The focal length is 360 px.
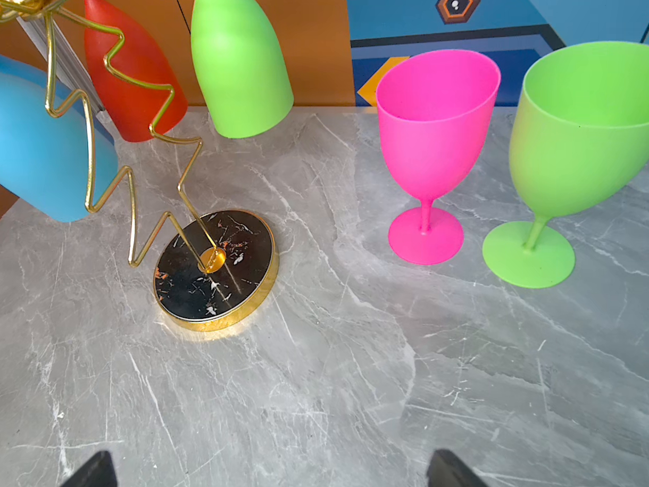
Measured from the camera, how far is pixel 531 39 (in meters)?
0.482

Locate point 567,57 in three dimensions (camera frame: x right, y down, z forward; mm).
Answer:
(162, -118, 279)

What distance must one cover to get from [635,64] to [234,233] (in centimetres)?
36.2

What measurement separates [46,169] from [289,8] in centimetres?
42.0

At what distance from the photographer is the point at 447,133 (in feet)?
0.870

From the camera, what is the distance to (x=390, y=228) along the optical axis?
0.425m

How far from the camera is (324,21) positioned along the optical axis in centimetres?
52.9

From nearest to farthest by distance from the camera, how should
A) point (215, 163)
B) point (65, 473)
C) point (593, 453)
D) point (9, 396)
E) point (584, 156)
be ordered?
1. point (584, 156)
2. point (593, 453)
3. point (65, 473)
4. point (9, 396)
5. point (215, 163)

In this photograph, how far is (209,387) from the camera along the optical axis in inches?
13.39

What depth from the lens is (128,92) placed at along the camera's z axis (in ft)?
1.065

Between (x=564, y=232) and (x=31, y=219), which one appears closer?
(x=564, y=232)

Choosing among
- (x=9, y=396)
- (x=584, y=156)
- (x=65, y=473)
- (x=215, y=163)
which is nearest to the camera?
(x=584, y=156)

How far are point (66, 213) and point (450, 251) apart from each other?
36.1cm

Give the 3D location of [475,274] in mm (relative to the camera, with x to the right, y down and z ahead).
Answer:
(143, 29, 376)

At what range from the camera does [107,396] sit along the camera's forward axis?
34.8 centimetres

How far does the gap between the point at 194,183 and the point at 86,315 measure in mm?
233

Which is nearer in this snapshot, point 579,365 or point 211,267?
point 579,365

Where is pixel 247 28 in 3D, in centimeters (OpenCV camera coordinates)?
(-6.2, -15.6, 28.1)

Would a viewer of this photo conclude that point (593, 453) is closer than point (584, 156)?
No

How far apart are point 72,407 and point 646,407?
510 mm

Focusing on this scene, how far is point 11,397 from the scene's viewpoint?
36.3 centimetres

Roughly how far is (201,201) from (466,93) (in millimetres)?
355

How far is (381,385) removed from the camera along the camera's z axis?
323mm
